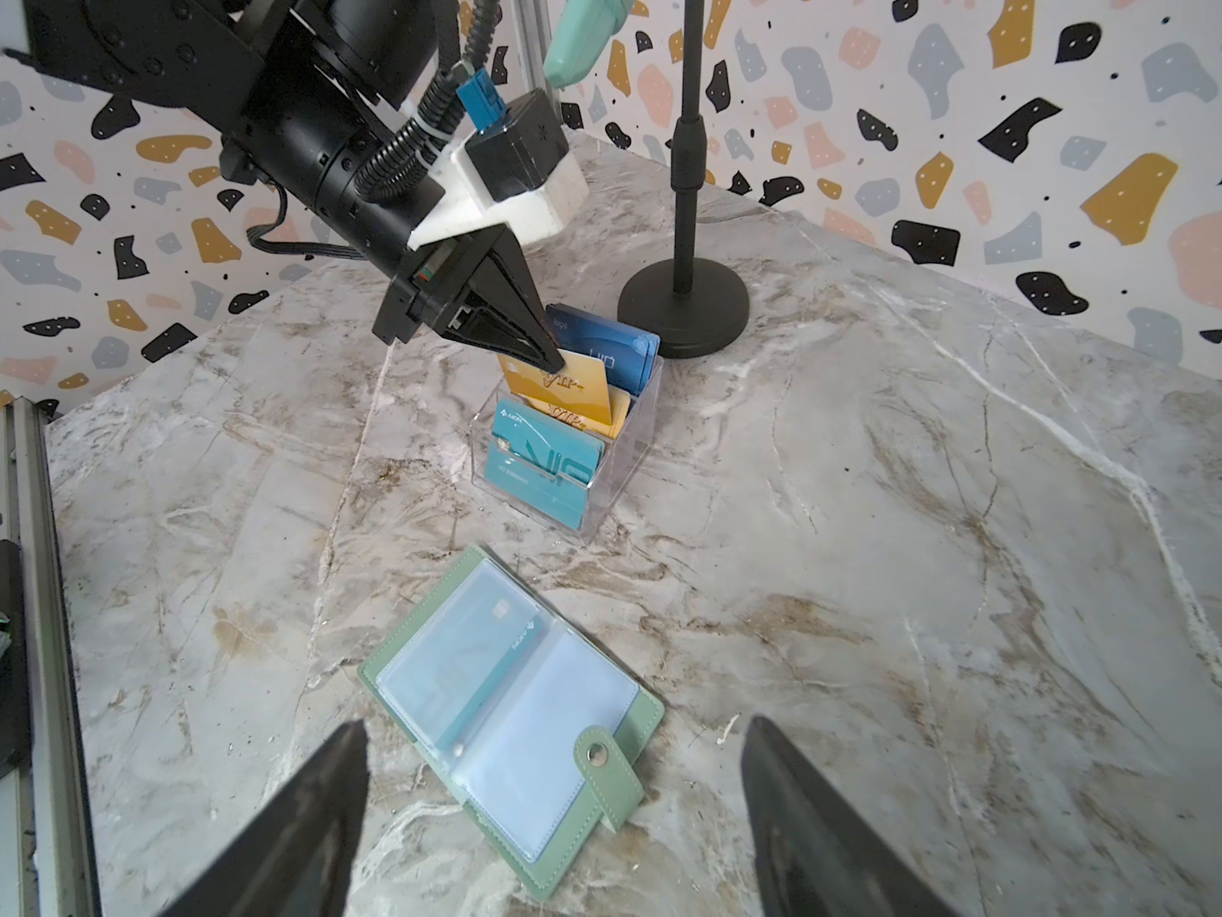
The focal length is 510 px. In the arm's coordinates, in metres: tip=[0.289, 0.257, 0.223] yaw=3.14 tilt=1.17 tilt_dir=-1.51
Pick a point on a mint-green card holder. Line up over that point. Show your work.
Mint-green card holder: pixel (604, 750)
Going straight down, the gripper lands at: (617, 849)
Error right in the image ≈ -0.001 m
Error up in the image ≈ 0.036 m
Image right, in the arm's axes = (cos(yaw), sin(yaw)) = (cos(3.14), sin(3.14)) = (-1.000, 0.002)
Image up, in the arm's axes = (-sin(yaw), cos(yaw)) = (-0.002, -1.000)
Move = error right × image right + error up × image up = -0.001 × (-1.000, 0.002) + 0.036 × (-0.002, -1.000) = (0.001, -0.036) m
Goal = tip + move = (0.289, 0.257) + (0.001, -0.036) = (0.290, 0.221) m
Distance to move = √(0.001² + (-0.036)²) = 0.036 m
Already lined up (within 0.02 m)? 0.036 ≥ 0.02, so no
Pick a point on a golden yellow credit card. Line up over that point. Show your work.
Golden yellow credit card: pixel (574, 390)
Going straight down, the gripper lands at: (617, 849)
Error right in the image ≈ -0.003 m
Error up in the image ≈ 0.227 m
Image right, in the arm's axes = (cos(yaw), sin(yaw)) = (cos(3.14), sin(3.14)) = (-1.000, 0.002)
Image up, in the arm's axes = (-sin(yaw), cos(yaw)) = (-0.002, -1.000)
Move = error right × image right + error up × image up = -0.003 × (-1.000, 0.002) + 0.227 × (-0.002, -1.000) = (0.003, -0.227) m
Goal = tip + move = (0.289, 0.257) + (0.003, -0.227) = (0.292, 0.030) m
Distance to move = √(0.003² + (-0.227)²) = 0.227 m
Already lined up (within 0.02 m)? 0.227 ≥ 0.02, so no
